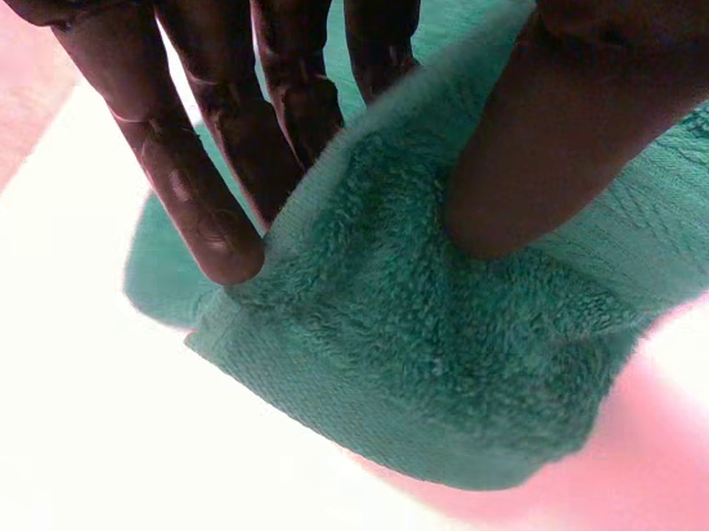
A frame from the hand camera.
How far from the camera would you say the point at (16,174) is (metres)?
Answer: 0.550 metres
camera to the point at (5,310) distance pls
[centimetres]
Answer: 42.2 centimetres
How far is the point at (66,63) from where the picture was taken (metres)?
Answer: 0.580 metres
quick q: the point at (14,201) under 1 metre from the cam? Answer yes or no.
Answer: yes
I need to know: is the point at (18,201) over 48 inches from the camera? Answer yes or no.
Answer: no
